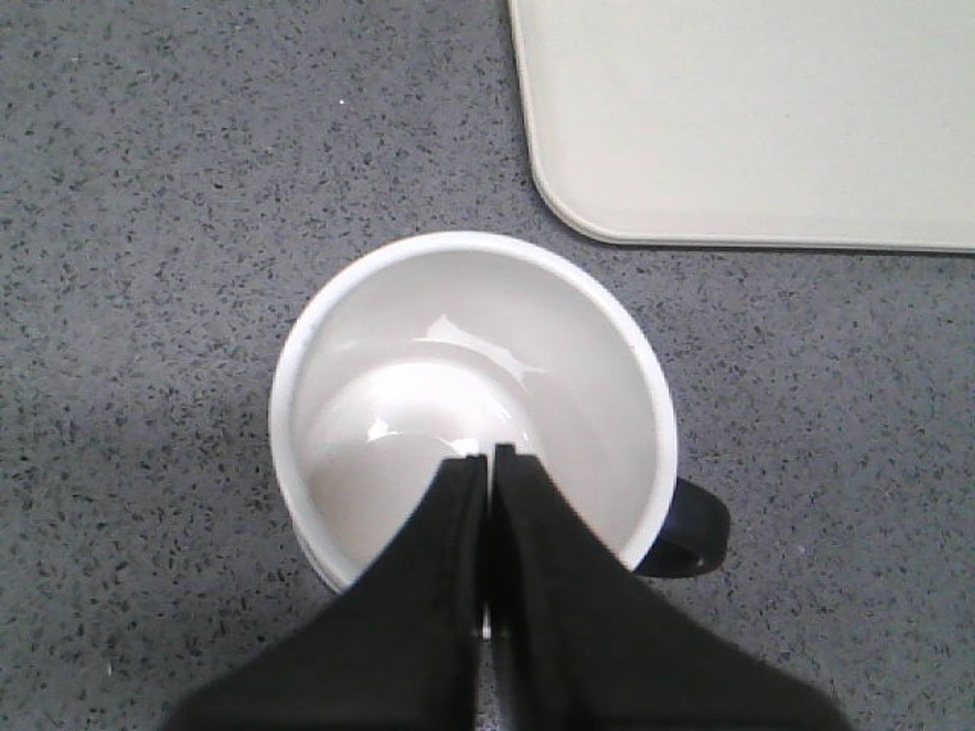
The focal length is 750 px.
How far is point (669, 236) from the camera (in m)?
0.288
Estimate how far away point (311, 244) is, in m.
0.268
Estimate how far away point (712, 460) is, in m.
0.274
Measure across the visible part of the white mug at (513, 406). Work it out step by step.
Physical size ≈ 9.5 cm
Edges: (268, 416), (673, 400)
Size in pixels = √((673 − 268)² + (416 − 400)²) = 405 px
